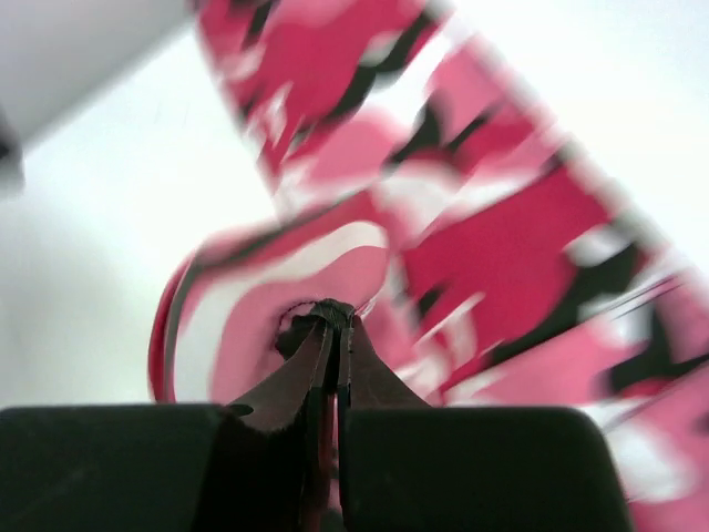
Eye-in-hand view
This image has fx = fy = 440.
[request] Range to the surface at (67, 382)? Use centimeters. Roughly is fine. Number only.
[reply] 33
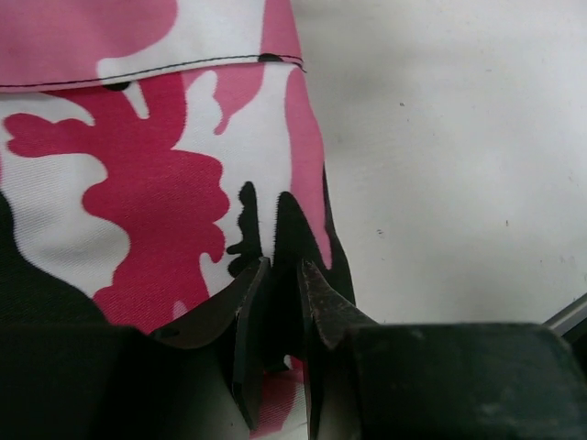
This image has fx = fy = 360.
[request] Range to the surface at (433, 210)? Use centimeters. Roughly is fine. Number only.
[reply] 21
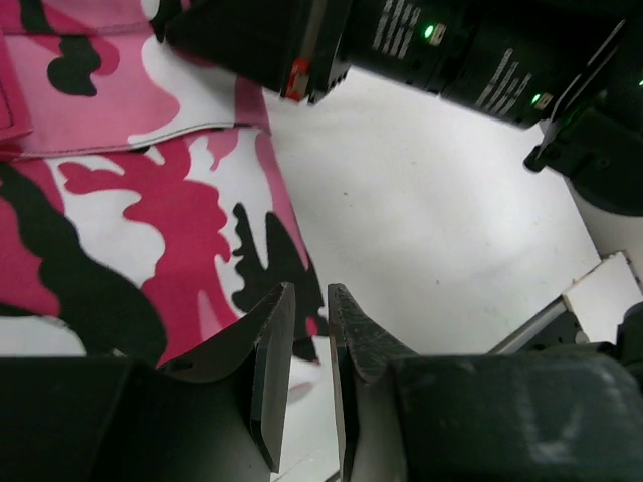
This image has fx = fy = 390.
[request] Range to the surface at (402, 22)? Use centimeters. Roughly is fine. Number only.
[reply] 18
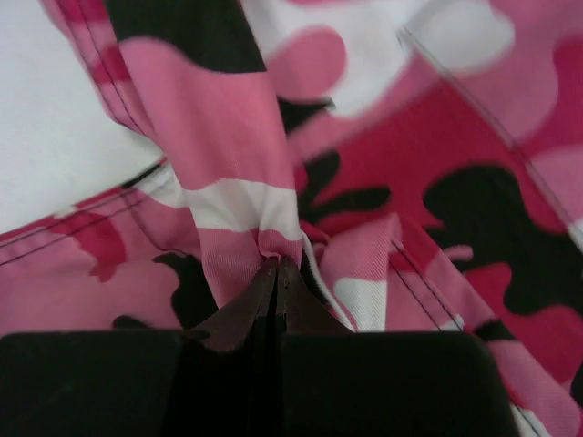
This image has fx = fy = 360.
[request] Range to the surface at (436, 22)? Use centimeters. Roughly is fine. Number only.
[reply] 15
